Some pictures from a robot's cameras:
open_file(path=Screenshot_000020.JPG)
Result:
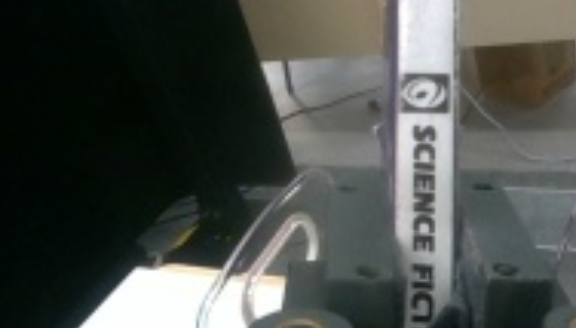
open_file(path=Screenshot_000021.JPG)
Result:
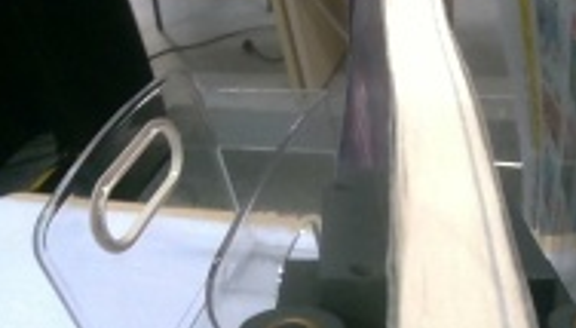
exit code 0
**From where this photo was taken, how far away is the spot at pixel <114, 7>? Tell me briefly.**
That's 1.45 m.

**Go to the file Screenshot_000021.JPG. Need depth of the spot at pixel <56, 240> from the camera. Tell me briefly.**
Approximately 0.30 m.

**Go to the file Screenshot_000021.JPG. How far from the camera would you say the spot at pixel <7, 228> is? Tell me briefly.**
It's roughly 0.54 m from the lens.

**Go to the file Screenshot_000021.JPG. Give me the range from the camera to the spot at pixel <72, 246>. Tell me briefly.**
Depth: 0.31 m.

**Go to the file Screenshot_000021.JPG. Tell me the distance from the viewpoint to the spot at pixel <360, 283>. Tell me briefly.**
Its depth is about 0.08 m.

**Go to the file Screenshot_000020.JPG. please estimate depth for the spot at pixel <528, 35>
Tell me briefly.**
Roughly 1.52 m.

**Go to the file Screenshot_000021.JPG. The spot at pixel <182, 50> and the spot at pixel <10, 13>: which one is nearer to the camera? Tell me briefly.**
The spot at pixel <10, 13> is closer.

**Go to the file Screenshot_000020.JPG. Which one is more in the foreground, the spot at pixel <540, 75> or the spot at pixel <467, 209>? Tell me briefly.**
The spot at pixel <467, 209> is closer.

